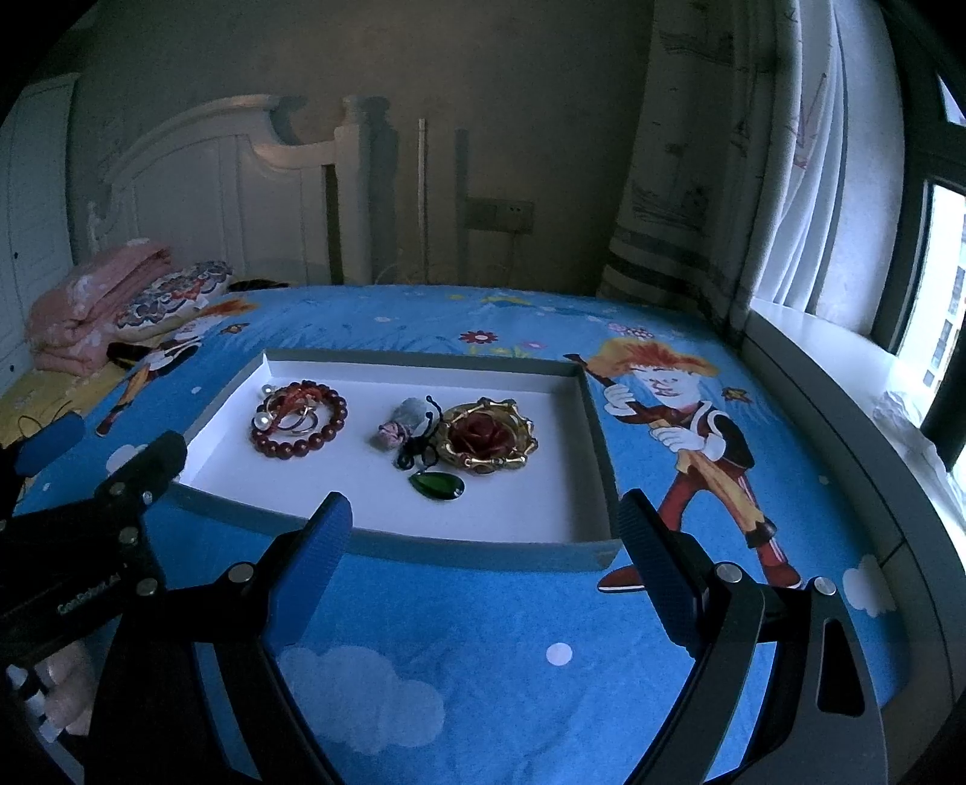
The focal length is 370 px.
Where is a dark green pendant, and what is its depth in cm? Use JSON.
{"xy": [441, 486], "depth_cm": 22.4}
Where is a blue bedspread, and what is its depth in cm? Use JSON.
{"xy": [421, 674], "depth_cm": 13.5}
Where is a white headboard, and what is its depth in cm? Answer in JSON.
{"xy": [209, 183], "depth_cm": 78.4}
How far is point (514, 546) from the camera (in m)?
0.17
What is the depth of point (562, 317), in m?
0.46
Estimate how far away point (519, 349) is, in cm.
38.8
